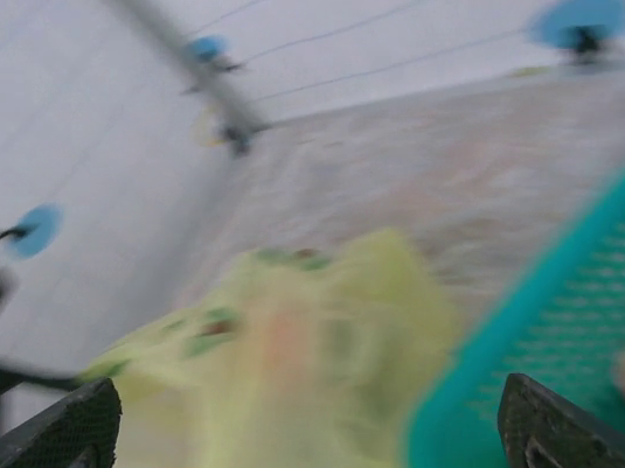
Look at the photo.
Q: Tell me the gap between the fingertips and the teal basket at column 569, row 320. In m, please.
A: 0.209 m
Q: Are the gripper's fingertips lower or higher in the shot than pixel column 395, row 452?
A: higher
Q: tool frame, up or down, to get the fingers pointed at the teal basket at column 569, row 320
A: down
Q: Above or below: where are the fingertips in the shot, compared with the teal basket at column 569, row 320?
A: below
